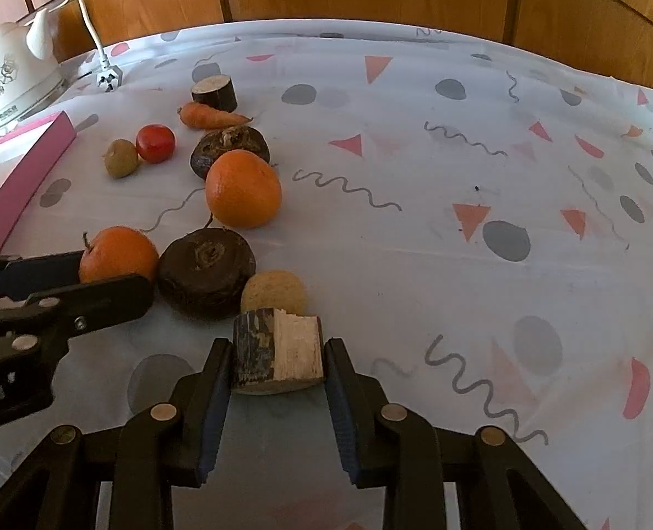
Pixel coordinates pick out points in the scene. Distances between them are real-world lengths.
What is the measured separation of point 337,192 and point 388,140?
7.0 centimetres

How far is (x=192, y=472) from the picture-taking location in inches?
2.35

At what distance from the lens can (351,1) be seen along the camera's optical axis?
0.341m

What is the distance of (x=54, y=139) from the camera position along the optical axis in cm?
21.4

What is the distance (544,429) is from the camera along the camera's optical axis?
11.0 centimetres

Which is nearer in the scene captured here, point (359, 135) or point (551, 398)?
point (551, 398)

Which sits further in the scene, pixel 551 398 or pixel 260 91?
pixel 260 91

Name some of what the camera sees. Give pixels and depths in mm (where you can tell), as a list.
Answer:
- white kettle (9, 77)
- dark-skinned cut chunk (276, 350): 102 mm

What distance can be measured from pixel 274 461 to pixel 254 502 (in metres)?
0.018

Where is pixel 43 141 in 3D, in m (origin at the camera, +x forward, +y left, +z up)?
(0.200, 0.237, 0.107)

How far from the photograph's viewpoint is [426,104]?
0.261 metres

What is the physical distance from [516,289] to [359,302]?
8.2 centimetres

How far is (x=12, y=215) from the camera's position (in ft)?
0.560

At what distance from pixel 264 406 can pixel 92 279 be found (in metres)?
0.091

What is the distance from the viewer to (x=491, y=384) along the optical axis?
0.408ft

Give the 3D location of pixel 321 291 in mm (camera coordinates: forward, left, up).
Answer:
(152, 2, -12)

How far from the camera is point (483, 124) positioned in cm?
24.6

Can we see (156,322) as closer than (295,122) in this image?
Yes
